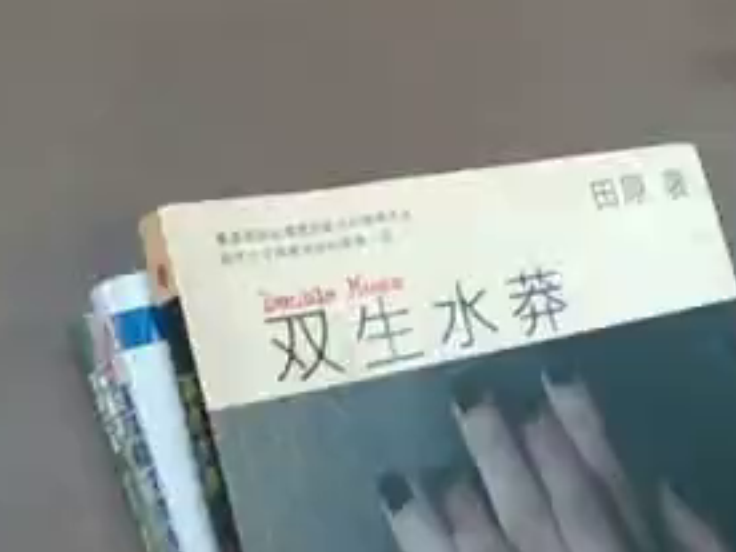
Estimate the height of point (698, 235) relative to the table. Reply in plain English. It's 0.054 meters up.
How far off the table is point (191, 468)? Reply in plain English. It's 0.044 meters up.
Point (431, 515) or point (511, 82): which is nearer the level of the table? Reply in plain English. It's point (511, 82).
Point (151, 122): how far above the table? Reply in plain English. Its height is 0.000 meters.
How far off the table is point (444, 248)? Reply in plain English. It's 0.057 meters up.
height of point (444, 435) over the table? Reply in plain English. Its height is 0.056 meters.
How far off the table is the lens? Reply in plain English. It's 0.291 meters up.
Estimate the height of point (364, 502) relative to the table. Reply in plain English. It's 0.055 meters up.
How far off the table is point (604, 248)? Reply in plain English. Its height is 0.056 meters.
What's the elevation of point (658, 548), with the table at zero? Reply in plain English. Its height is 0.057 meters.
